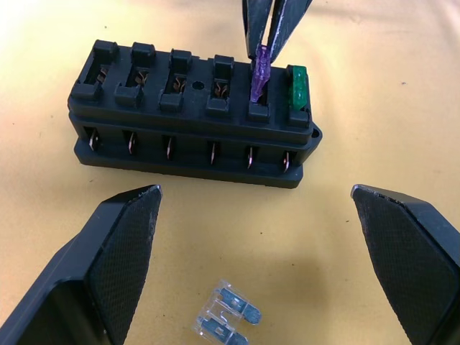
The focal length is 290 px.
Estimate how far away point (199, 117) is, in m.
0.107
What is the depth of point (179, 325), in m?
0.097
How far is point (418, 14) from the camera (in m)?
0.200
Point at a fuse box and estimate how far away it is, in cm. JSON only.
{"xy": [194, 115], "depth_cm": 10.7}
